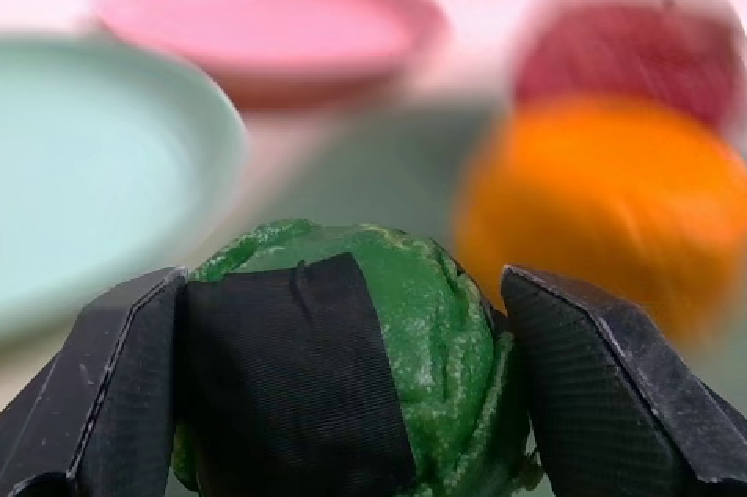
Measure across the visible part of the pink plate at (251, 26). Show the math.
Physical size ≈ 18.2 cm
Opposite edges: (104, 26), (444, 26)
Size in the image = 444 - 104 = 340 px
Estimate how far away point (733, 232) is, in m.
0.129
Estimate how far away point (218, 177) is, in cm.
21.4
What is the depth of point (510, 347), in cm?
9.0
